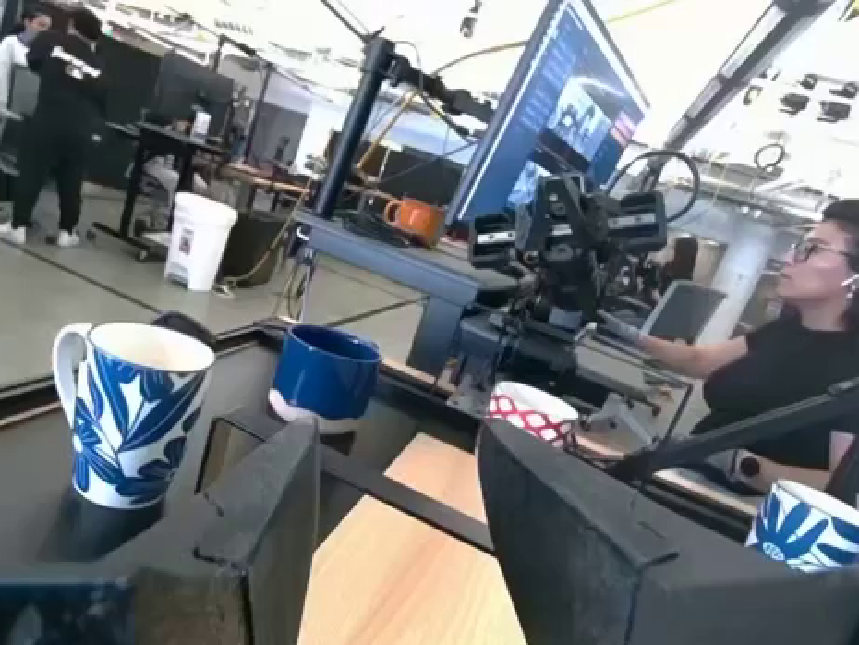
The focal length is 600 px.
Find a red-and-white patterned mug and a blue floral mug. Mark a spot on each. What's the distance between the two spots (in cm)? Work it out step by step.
Red-and-white patterned mug: at (529, 407), depth ≈ 55.6 cm
Blue floral mug: at (133, 394), depth ≈ 36.3 cm
Difference in the image plane ≈ 30.0 cm
Depth difference = 55.6 − 36.3 = 19.3 cm
Total distance = √(difference in the image plane² + depth difference²) = √(30.0² + 19.3²) = 35.7 cm
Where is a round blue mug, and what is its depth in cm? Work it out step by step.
Position in the image: (327, 368)
Opposite edges: (277, 366), (371, 393)
Span in the image = √((371 − 277)² + (393 − 366)²) = 98 px
True span ≈ 10.0 cm
Depth = focal length × true span / span in the image = 600 × 10.0 / 98 = 61.2 cm
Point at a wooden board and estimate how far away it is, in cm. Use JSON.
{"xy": [409, 599], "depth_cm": 32.9}
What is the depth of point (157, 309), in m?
3.65
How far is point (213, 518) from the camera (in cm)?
6.8
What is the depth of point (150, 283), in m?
4.16
